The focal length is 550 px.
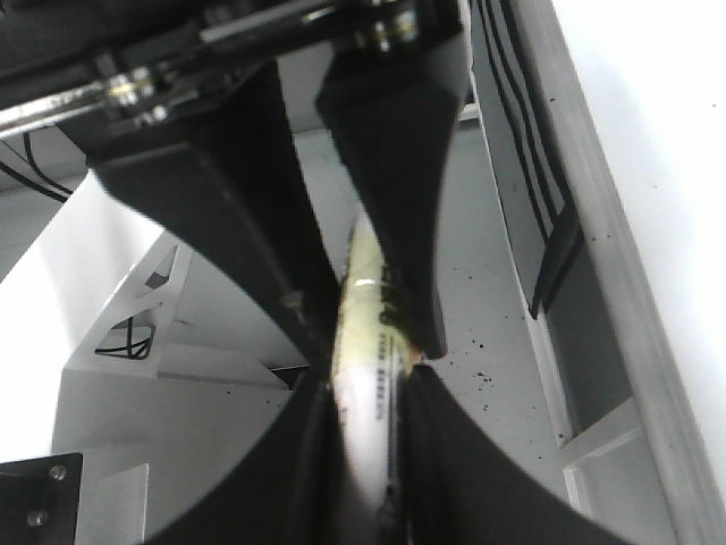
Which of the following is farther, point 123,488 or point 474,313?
point 474,313

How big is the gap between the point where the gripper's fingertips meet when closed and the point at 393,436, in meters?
0.015

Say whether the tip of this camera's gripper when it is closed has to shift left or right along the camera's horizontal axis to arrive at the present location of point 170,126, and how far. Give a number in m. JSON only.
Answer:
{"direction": "left", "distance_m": 0.030}

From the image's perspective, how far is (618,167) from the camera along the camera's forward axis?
262mm

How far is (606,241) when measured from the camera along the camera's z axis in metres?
0.257

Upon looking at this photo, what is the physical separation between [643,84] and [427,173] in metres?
0.213

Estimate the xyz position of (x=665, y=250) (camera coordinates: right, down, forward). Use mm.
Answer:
(125, -4, 236)

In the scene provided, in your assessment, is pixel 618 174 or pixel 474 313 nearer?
pixel 618 174

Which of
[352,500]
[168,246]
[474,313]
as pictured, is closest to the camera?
[352,500]

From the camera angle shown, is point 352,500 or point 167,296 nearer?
point 352,500

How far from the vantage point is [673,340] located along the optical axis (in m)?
0.227

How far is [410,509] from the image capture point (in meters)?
0.095

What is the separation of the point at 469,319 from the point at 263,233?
3.437 ft

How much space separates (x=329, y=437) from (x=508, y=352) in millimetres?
1009

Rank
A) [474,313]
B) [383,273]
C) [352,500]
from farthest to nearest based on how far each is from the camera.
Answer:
[474,313] > [383,273] > [352,500]

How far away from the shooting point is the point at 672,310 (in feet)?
0.754

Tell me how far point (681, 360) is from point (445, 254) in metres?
0.974

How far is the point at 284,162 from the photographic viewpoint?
10.8 centimetres

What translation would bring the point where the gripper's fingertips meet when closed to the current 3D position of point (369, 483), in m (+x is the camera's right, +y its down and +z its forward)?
(0.000, 0.006, -0.022)

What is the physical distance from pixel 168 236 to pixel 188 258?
0.039 m

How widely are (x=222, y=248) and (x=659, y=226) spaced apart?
0.206 m

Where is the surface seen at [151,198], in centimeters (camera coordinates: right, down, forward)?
(-3.6, -1.1, 9.4)

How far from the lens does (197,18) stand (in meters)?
0.082

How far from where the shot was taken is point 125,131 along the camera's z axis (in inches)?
3.39

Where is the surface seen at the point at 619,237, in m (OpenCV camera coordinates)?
(0.115, -0.010, 0.254)

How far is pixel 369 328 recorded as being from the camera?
119 mm

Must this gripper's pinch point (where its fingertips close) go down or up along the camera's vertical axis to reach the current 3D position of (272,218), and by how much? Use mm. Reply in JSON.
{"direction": "up", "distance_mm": 40}
